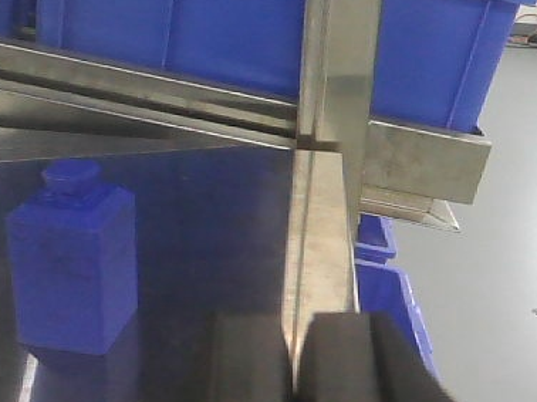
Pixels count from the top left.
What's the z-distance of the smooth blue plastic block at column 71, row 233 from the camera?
~312 mm
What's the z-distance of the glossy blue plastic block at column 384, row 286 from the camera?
~1240 mm
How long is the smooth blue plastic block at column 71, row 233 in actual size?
~92 mm
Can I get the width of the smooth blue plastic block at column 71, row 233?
~56 mm
